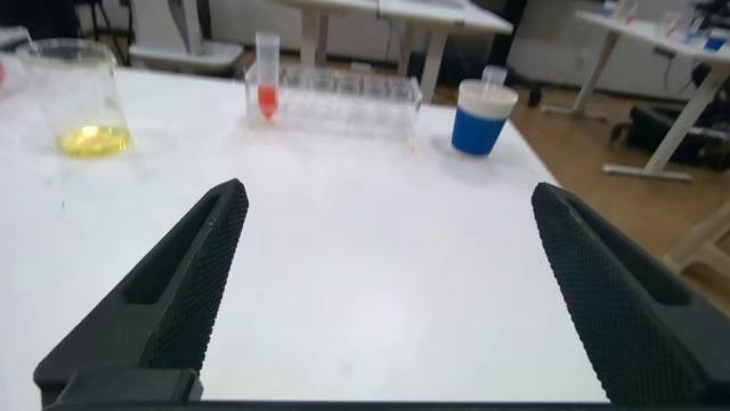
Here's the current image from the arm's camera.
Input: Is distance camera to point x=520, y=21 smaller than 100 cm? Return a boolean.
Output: False
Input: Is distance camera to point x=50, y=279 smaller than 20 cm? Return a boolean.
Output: False
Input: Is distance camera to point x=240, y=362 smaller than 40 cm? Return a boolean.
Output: True
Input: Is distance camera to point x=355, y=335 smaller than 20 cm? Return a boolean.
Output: False
